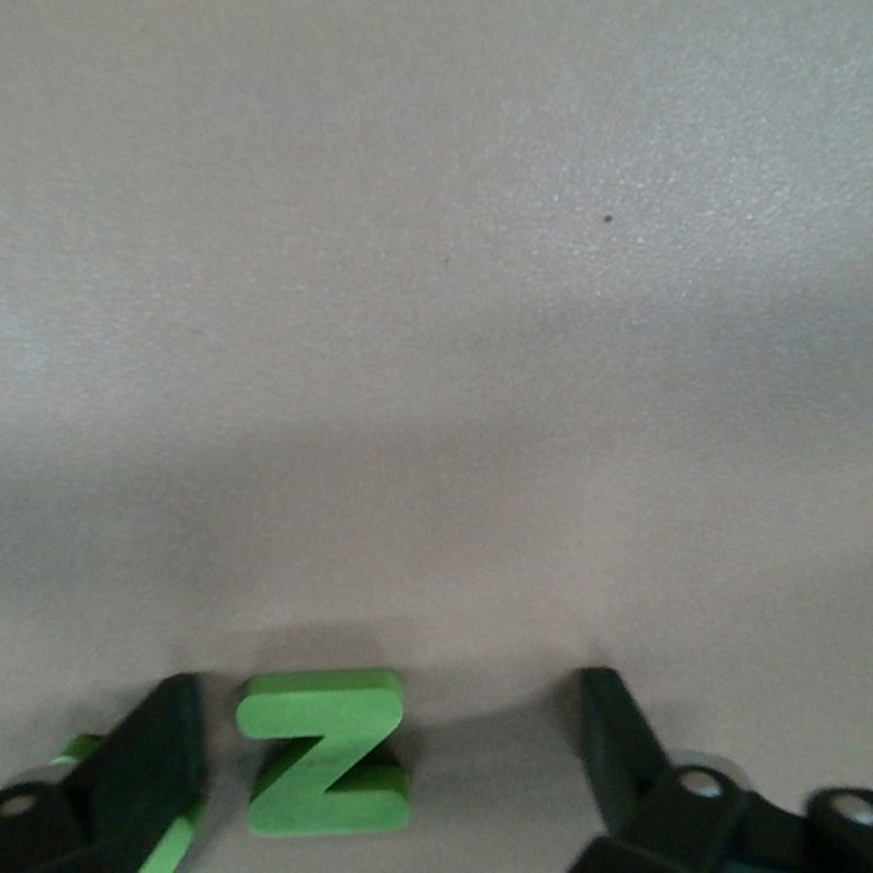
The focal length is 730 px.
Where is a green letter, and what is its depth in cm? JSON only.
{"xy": [318, 788], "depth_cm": 14.0}
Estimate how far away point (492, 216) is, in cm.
13.6
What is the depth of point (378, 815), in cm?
14.1
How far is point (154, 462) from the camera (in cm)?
14.0
